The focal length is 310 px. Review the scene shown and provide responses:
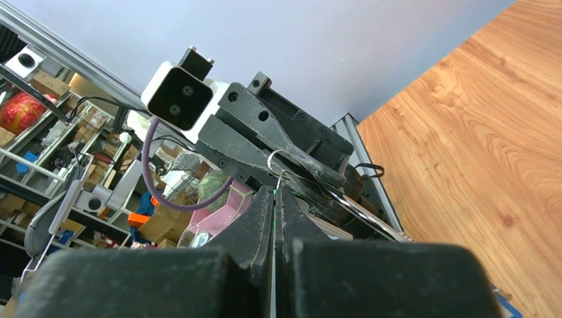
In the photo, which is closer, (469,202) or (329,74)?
(469,202)

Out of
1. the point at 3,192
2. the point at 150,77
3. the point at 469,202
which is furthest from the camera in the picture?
the point at 3,192

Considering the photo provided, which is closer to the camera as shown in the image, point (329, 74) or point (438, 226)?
point (438, 226)

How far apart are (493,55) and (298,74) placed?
350mm

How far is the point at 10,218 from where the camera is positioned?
3.75 m

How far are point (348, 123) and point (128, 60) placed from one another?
0.49 m

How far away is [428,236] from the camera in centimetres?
41.6

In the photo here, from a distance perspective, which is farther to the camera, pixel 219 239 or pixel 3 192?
pixel 3 192

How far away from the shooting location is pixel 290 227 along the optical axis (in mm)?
92

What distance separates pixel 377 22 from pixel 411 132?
229 mm

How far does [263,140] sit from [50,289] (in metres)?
0.16

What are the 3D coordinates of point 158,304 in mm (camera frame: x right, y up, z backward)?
(-12, -15, -30)

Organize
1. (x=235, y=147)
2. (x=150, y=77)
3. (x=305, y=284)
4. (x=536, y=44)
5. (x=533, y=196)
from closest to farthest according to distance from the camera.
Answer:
(x=305, y=284), (x=235, y=147), (x=533, y=196), (x=536, y=44), (x=150, y=77)

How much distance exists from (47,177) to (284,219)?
4.79m

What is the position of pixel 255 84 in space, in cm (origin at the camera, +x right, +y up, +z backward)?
(-2.0, 5.8, -23.6)

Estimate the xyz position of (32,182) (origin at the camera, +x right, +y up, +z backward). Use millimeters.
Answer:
(-3165, -294, -3785)

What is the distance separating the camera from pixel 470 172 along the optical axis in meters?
0.42

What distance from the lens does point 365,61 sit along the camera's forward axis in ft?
2.11

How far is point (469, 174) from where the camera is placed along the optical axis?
0.42m

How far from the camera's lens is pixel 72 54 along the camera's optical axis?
59.4cm

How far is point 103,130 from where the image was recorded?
166.42 inches

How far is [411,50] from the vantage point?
629 millimetres

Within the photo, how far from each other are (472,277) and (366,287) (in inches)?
0.45
